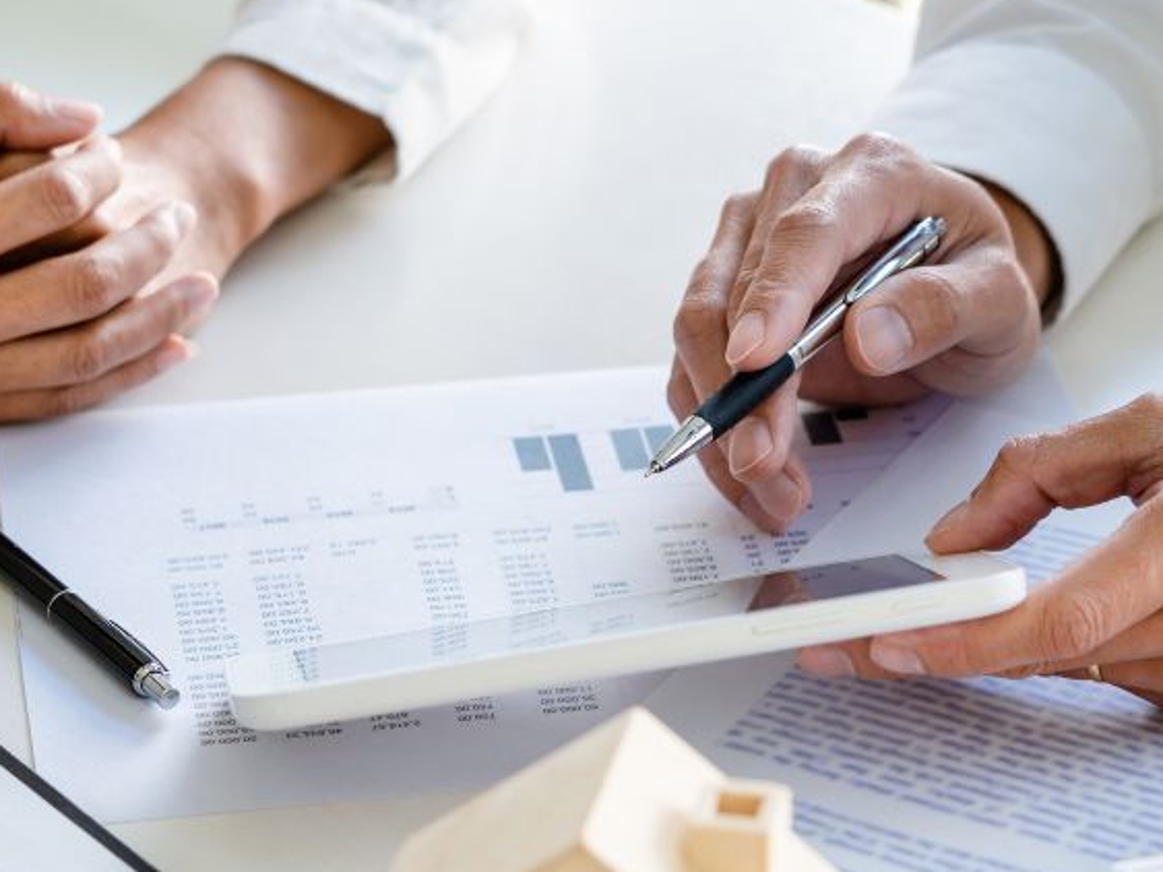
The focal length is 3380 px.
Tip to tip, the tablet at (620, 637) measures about 18.2 cm.
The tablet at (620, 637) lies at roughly 75.6 cm from the camera.
